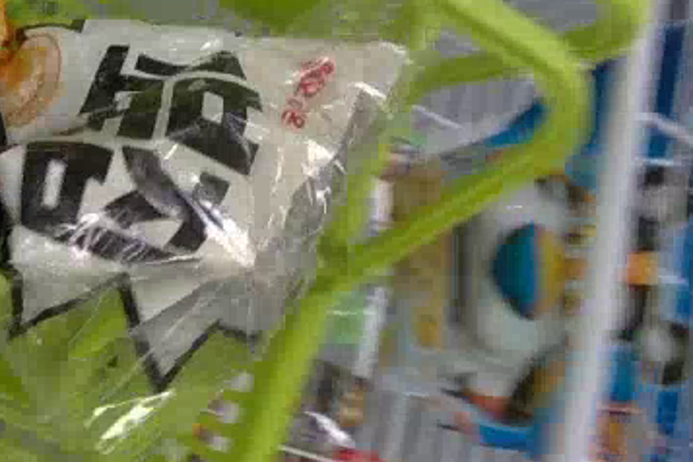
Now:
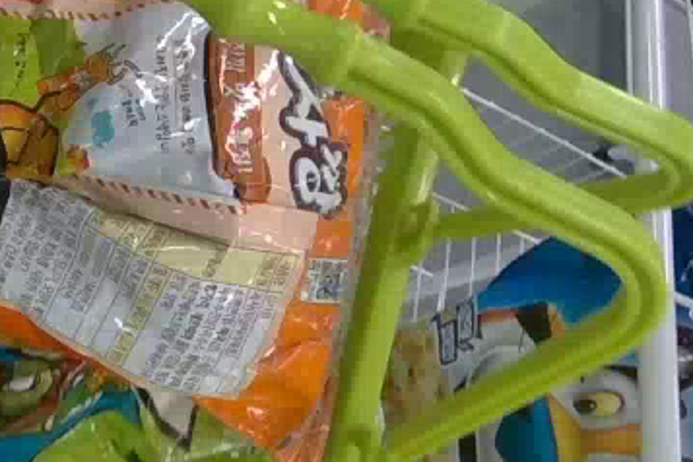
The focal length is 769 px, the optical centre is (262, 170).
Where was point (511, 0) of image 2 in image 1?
out of view
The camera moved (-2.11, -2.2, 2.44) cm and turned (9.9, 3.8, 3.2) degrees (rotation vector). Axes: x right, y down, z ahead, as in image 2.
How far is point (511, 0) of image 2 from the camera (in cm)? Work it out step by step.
Match in image 1: out of view, so can't triangulate
Depth ~ 41.4 cm
